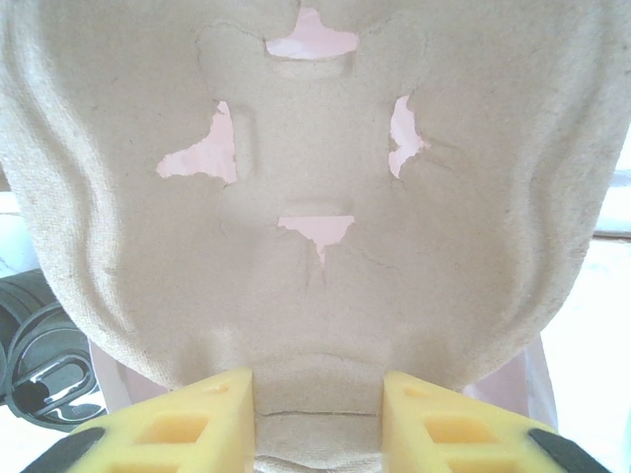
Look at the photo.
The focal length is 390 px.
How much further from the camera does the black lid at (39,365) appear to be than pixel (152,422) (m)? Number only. 0.165
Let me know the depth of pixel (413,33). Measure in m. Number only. 0.080
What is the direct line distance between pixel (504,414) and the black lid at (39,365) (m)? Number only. 0.263
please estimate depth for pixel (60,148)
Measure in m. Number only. 0.068
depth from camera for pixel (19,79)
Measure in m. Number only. 0.062
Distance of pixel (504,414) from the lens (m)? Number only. 0.068
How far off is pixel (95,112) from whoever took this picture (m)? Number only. 0.070
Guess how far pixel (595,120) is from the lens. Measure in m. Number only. 0.066
